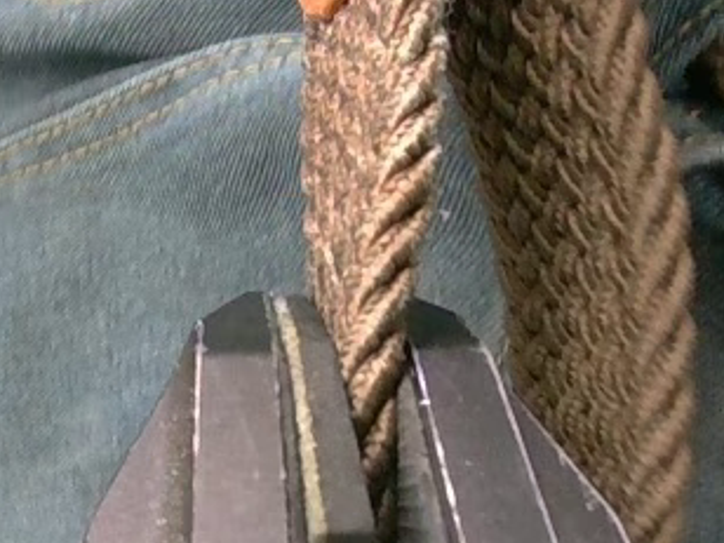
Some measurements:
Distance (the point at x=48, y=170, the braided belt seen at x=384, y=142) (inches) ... 6.2
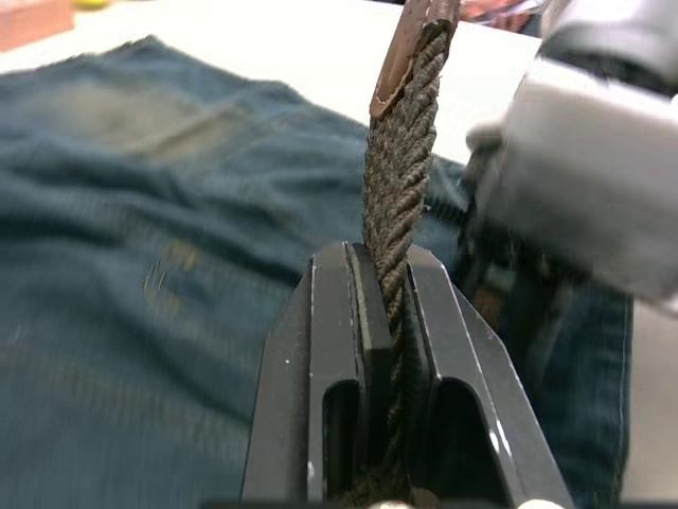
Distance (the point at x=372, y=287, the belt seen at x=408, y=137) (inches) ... 1.2
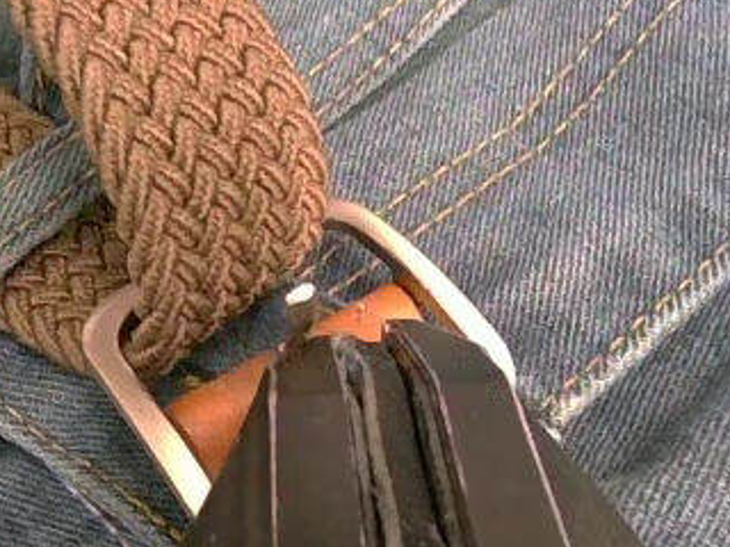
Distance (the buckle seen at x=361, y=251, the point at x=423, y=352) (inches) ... 1.7
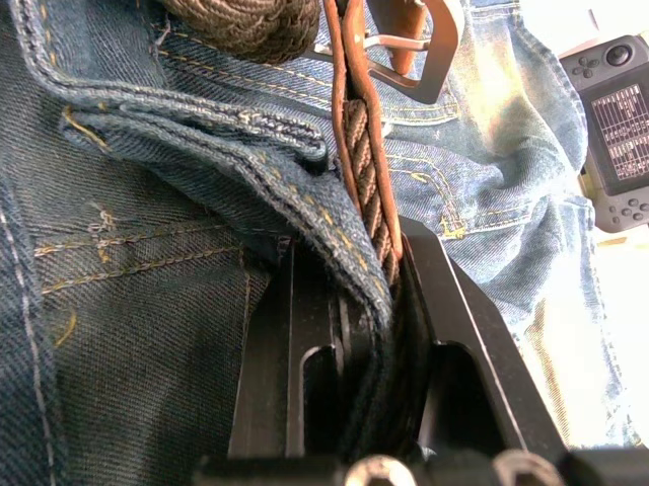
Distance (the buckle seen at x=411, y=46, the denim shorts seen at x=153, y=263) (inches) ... 3.2
